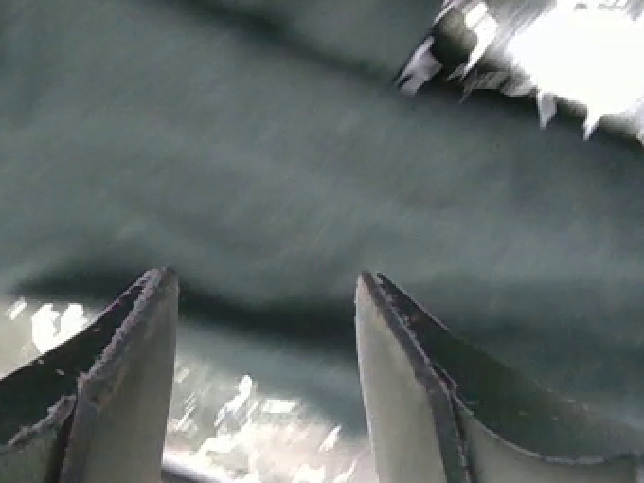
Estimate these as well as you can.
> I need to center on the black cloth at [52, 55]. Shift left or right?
left
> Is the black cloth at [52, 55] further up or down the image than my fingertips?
up
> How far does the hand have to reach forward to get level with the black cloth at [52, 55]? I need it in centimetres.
7.3 centimetres
